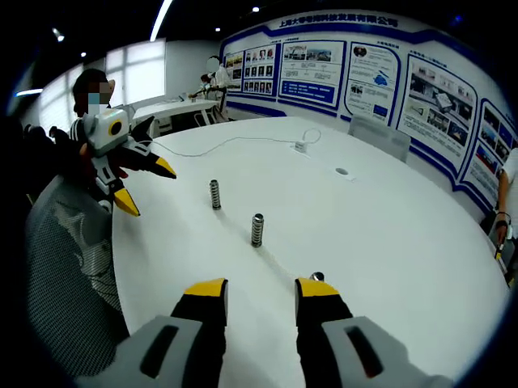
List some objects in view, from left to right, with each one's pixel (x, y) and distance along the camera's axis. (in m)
- white desk: [159, 111]; 1.635 m
- white chair: [198, 117]; 2.158 m
- metal spring: [214, 185]; 0.282 m
- blue white wall poster: [233, 63]; 3.111 m
- metal spring: [257, 225]; 0.223 m
- blue white wall poster: [259, 65]; 2.595 m
- white cable adapter: [301, 147]; 0.548 m
- blue white wall poster: [311, 71]; 1.903 m
- gray mesh chair: [396, 143]; 0.775 m
- white desk: [402, 255]; 0.236 m

